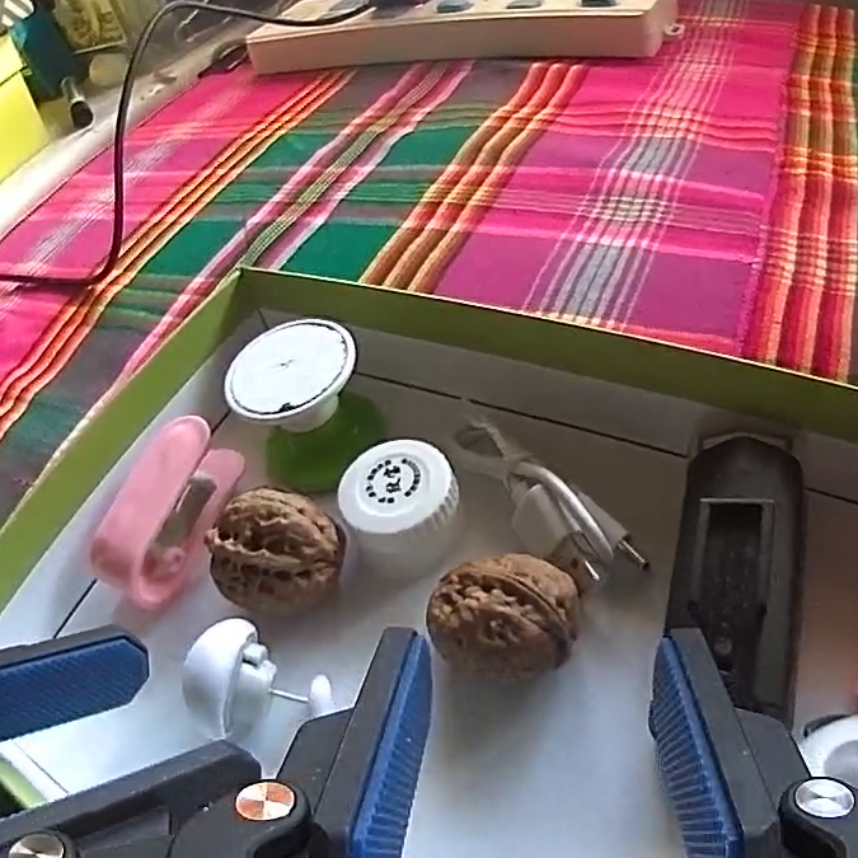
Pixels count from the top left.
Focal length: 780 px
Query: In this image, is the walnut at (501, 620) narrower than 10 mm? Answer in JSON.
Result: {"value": false}
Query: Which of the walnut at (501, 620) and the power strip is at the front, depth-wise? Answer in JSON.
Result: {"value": "walnut"}
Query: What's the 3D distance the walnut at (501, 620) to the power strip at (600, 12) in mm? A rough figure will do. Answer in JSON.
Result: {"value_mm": 323}
